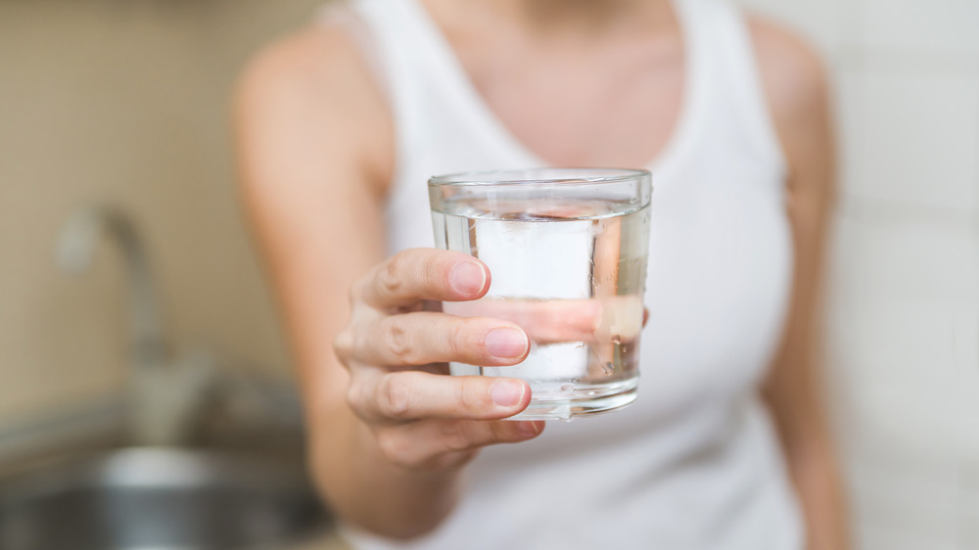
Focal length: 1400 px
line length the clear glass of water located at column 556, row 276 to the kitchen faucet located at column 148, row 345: 0.88 meters
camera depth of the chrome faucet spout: 1.35 meters
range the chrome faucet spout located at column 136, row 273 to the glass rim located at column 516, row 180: 0.90 meters
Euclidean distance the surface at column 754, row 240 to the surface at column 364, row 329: 0.34 meters
